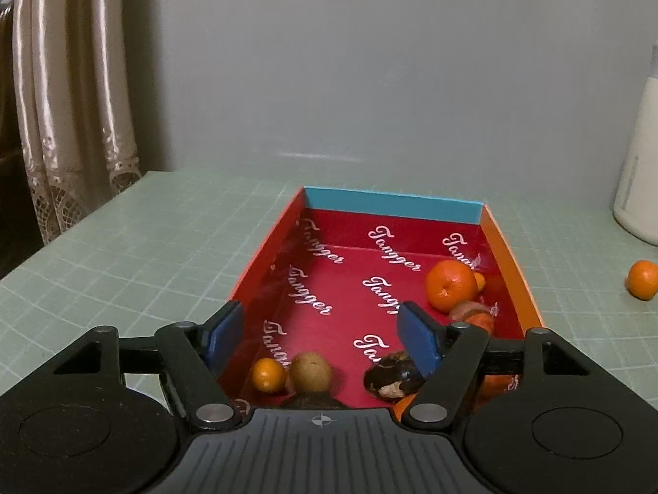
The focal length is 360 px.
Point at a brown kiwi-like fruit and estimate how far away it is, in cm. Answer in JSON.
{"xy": [310, 370], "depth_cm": 18.0}
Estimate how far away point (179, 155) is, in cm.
58.0
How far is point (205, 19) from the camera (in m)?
0.469
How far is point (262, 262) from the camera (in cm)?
22.4
